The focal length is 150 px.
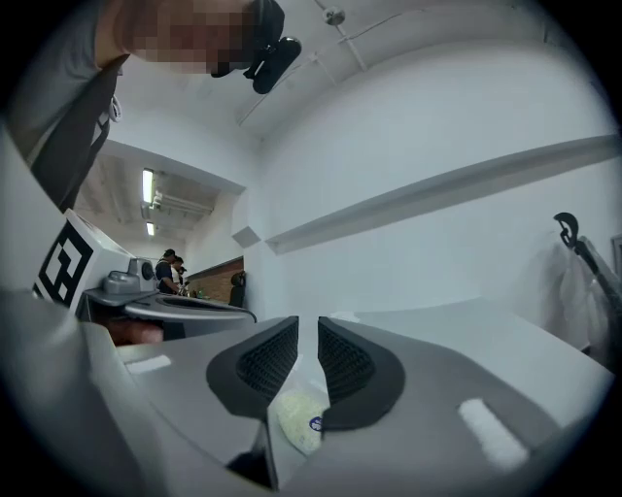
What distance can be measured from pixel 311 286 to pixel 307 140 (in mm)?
1399

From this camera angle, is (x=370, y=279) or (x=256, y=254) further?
(x=256, y=254)

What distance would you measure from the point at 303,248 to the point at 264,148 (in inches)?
60.98

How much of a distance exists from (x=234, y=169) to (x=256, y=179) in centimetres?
27.1

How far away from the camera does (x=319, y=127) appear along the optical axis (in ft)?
3.92

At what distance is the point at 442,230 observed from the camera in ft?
2.26

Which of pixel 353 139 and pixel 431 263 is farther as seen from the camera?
pixel 353 139

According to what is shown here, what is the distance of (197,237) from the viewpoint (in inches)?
140.78

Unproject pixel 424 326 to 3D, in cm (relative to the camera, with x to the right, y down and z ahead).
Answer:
(49.0, 34.8, 49.1)

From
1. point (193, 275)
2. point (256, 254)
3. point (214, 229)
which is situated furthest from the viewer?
point (193, 275)

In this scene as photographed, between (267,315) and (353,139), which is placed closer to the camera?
(353,139)

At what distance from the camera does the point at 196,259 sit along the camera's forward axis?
3.44 metres

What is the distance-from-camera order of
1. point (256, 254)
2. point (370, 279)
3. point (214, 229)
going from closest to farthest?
point (370, 279) < point (256, 254) < point (214, 229)

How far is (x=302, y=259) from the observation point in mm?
1338

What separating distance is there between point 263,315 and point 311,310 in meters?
0.49

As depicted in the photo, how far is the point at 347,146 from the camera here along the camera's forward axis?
0.99 metres

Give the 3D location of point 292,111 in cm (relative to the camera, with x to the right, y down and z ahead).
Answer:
(-22.9, -170.1, 145.8)

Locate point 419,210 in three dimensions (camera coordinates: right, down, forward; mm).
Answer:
(686, -226, 787)

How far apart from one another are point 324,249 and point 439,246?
2.688 feet

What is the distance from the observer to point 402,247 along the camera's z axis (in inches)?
32.87

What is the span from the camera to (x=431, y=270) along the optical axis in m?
0.71

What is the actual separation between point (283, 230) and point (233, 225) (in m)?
0.71

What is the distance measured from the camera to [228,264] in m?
2.40
